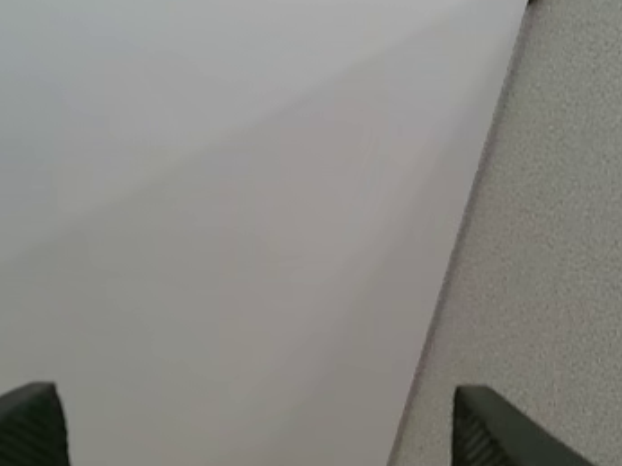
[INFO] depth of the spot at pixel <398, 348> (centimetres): 57.3
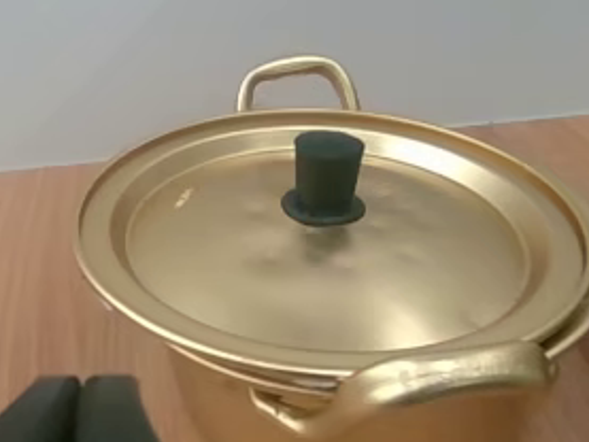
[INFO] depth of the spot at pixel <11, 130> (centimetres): 46.7
